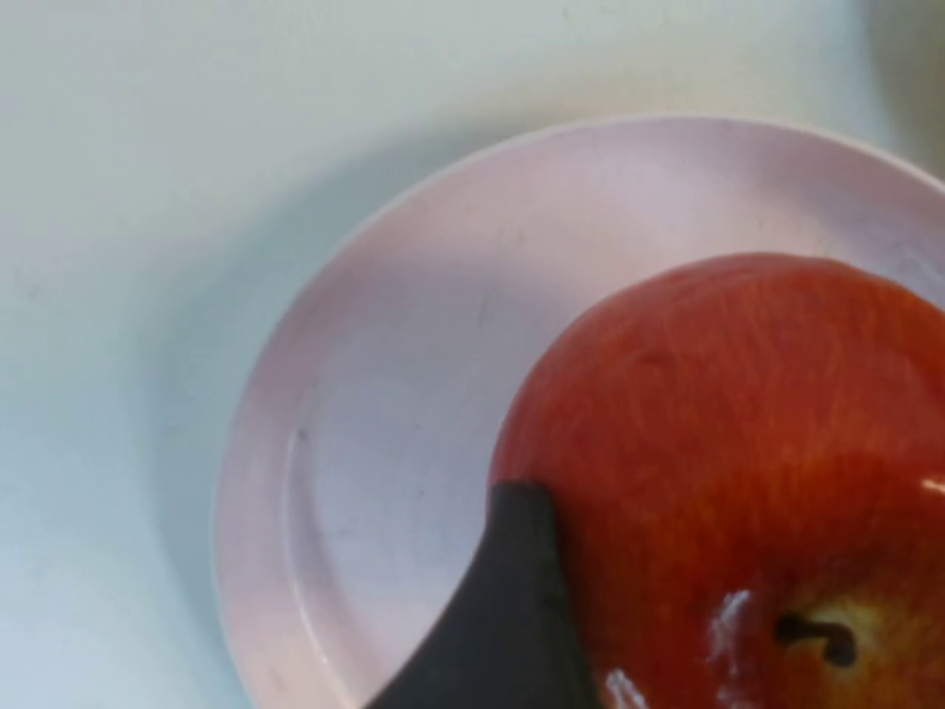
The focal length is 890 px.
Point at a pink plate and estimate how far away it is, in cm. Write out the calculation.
Location: (384, 401)
Edges: (215, 563), (837, 139)
Span in pixels = √((837 − 215)² + (563 − 139)²) = 753 px
Physical span ≈ 15.6 cm
Depth = focal length × physical span ÷ span in pixels = 890 × 15.6 ÷ 753 = 18.4 cm
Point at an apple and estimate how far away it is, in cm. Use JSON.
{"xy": [737, 412], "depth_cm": 9.9}
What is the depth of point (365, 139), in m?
0.190
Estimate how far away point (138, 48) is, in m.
0.191
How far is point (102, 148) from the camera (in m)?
0.198
